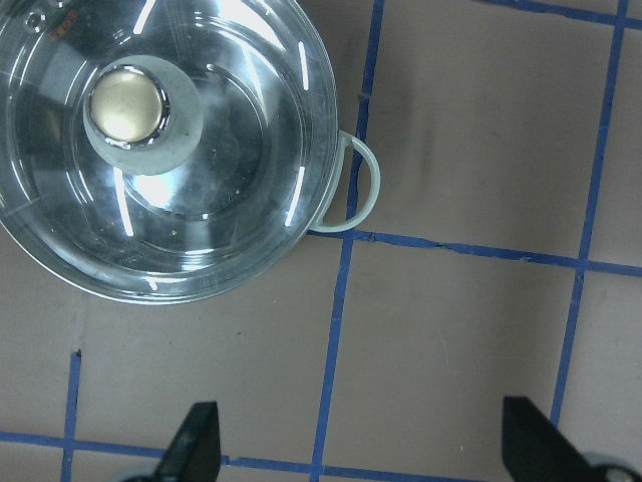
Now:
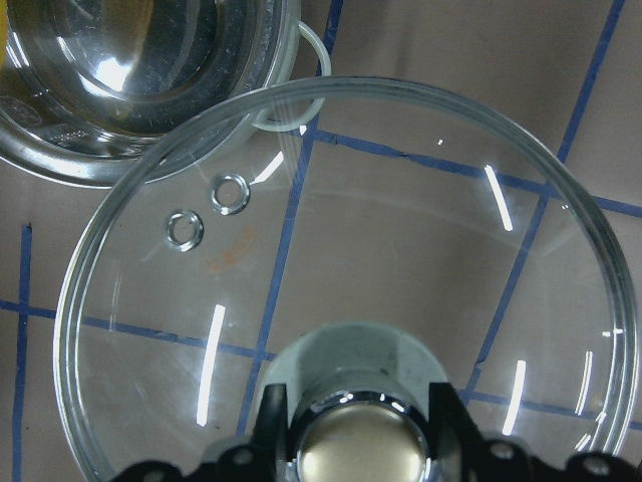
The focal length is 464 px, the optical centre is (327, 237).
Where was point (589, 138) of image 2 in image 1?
[609, 211]
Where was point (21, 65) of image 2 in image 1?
[87, 198]
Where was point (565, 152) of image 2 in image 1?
[589, 227]
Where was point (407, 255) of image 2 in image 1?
[457, 343]
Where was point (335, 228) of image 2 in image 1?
[383, 323]
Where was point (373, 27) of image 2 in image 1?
[398, 136]
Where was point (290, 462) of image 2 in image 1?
moved
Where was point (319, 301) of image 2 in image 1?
[374, 402]
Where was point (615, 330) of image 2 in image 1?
out of view
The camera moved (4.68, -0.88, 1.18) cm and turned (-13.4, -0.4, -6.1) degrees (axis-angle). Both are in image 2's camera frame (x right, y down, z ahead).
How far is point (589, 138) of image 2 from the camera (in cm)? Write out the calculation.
In image 1: (609, 211)
Lens distortion: small
Without the rotation = (609, 211) rotated by (13.4, 0.4, 6.1) degrees = (630, 131)
Disparity in x = 630 - 589 = 41 px
Pixels from centre = 630 - 327 = 303 px
Depth = (focal length * move right - pixels from centre * move ahead) / disparity = (464 * 4.68 - 303 * 1.18) / 41 = (2171.52 - 357.54) / 41 = 1813.98 / 41 = 44.2 cm
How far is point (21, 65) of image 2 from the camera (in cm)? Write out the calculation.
In image 1: (87, 198)
Lens distortion: small
Without the rotation = (87, 198) rotated by (13.4, 0.4, 6.1) degrees = (90, 58)
Disparity in x = 90 - 21 = 69 px
Pixels from centre = 90 - 327 = -237 px
Depth = (focal length * move right - pixels from centre * move ahead) / disparity = (464 * 4.68 - (-237) * 1.18) / 69 = (2171.52 - (-279.66)) / 69 = 2451.18 / 69 = 35.5 cm
